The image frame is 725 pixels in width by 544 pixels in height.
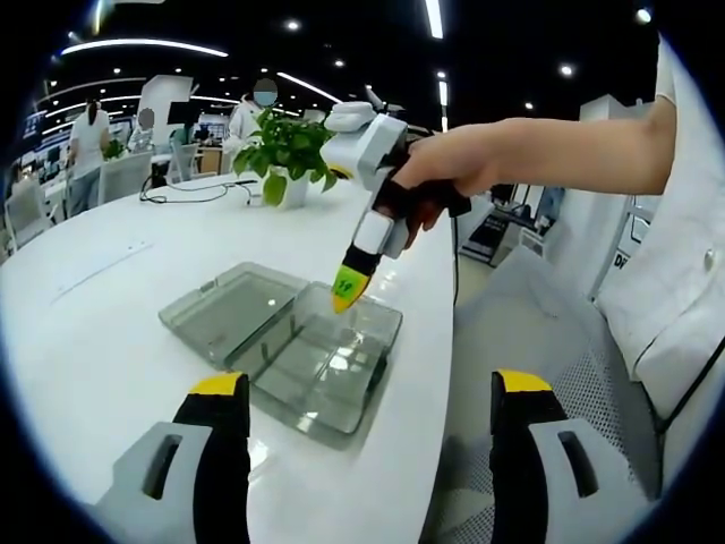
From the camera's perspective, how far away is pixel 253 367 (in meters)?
0.20

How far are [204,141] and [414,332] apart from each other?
219.35 inches

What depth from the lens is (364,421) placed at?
187mm

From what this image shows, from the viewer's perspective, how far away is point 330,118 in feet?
0.60

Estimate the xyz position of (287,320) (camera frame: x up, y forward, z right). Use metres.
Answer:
(-0.054, 0.246, -0.088)

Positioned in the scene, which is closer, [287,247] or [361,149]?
[361,149]

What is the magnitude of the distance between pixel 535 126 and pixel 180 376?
0.40m

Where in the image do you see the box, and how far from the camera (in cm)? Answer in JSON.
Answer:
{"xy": [323, 363], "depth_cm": 23.7}

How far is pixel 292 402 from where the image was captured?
0.19 m

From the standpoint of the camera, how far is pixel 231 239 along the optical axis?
1.432ft

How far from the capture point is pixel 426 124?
4784 millimetres

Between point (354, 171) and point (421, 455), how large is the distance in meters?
0.26

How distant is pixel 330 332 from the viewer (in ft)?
0.93

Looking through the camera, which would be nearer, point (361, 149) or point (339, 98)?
point (361, 149)

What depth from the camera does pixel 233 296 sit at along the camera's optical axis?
0.26 meters

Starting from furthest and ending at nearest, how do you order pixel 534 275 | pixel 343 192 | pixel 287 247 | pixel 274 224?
pixel 343 192 → pixel 274 224 → pixel 287 247 → pixel 534 275

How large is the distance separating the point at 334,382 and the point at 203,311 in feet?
0.55

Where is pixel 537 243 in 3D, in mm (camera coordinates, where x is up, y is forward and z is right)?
(284, 2011, 1761)
